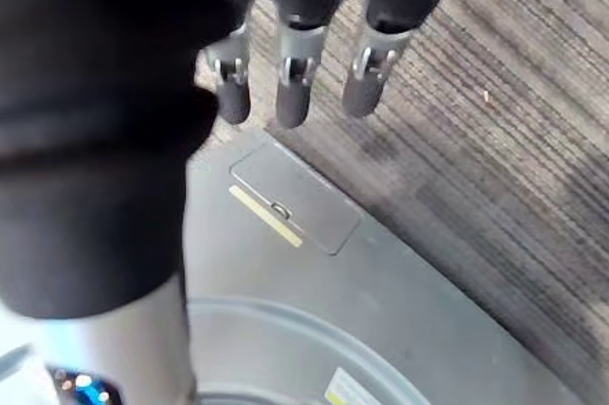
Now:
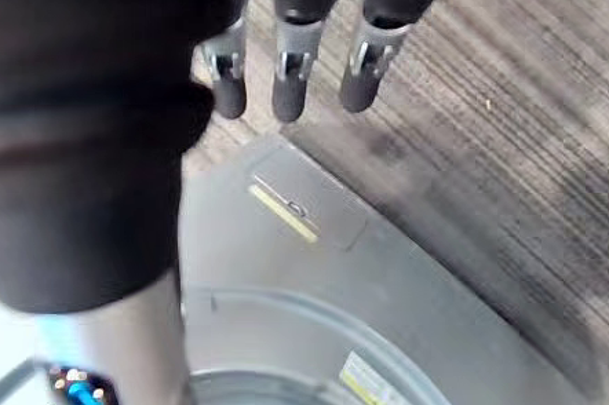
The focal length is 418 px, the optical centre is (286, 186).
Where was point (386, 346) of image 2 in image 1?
[377, 360]
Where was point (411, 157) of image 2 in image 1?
[404, 154]
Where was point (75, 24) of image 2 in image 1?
on the gripper
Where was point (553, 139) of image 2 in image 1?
[556, 133]
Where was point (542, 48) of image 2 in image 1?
[545, 33]
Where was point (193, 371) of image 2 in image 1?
hidden
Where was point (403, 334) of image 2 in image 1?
[395, 346]
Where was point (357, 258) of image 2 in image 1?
[346, 263]
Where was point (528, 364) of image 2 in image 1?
[530, 376]
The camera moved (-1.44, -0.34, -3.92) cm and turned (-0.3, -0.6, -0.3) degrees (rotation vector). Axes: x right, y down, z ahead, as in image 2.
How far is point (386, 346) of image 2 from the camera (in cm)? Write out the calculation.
Same point in image 1: (377, 360)
Lens distortion: small
Without the rotation = (377, 360) rotated by (0.3, 0.6, 0.3) degrees = (380, 358)
Shift in y = 358 - 346 = 12 px
Pixels from centre = 358 - 186 = 172 px
Depth = (focal length * move down - pixels from centre * move ahead) / shift = (418 * (-0.34) - 172 * (-3.92)) / 12 = (-142.12 - (-674.24)) / 12 = 532.12 / 12 = 44.3 cm
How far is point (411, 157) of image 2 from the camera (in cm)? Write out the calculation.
Same point in image 1: (404, 154)
Lens distortion: small
Without the rotation = (404, 154) rotated by (0.3, 0.6, 0.3) degrees = (409, 152)
Shift in y = 152 - 157 = -5 px, too small to triangulate
Depth ≈ 52.7 cm
